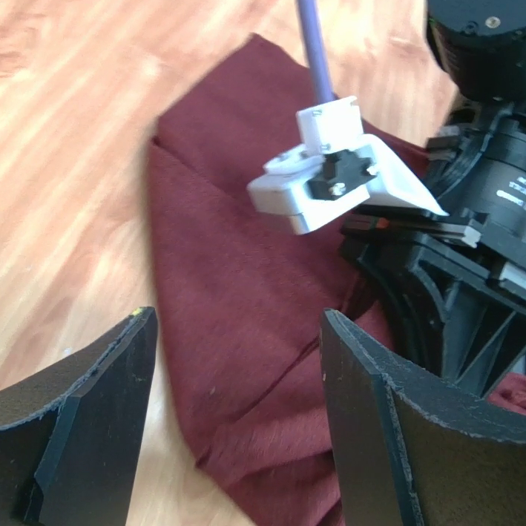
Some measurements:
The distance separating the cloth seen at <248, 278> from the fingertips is 0.127m.
